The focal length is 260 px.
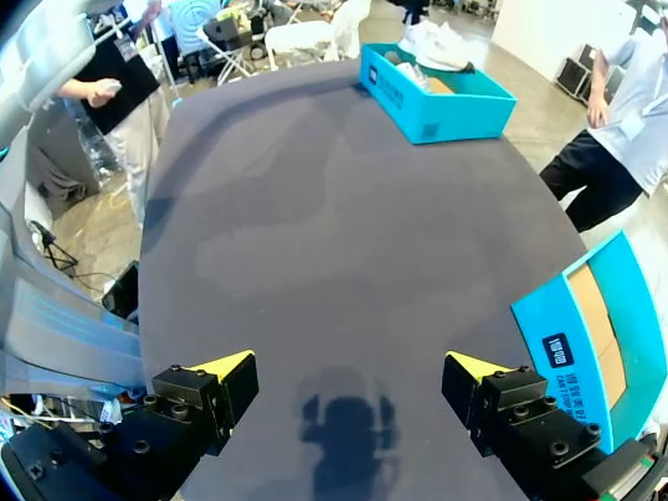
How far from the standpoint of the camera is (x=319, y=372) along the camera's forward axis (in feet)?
1.115

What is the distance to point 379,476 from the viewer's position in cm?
26.0

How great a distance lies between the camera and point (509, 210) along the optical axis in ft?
1.533

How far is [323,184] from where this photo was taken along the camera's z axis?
50.0cm

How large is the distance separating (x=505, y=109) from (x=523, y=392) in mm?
706

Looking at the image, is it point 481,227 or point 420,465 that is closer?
point 420,465

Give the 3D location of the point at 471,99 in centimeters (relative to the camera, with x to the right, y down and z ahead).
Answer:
(29.9, -34.4, 45.4)

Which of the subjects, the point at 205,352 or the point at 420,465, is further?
the point at 205,352

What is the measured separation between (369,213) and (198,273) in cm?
32.5

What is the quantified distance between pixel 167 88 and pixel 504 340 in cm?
422.5

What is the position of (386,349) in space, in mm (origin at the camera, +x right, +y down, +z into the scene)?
(75, 143, 353)

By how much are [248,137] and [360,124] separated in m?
0.279

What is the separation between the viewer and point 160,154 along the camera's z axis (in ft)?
1.943

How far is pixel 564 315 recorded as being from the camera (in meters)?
0.247

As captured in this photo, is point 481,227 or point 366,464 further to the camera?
point 481,227

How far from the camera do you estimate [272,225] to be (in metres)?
0.459

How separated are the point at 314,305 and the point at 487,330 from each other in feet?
0.924

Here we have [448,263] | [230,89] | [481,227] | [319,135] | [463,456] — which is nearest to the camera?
[463,456]

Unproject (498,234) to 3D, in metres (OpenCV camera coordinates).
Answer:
(0.321, -0.034, 0.439)

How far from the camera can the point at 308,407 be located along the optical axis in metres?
0.316

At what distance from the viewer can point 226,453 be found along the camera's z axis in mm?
277

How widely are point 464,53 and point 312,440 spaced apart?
80.2 cm

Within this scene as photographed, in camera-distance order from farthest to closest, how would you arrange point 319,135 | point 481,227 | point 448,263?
point 319,135, point 481,227, point 448,263
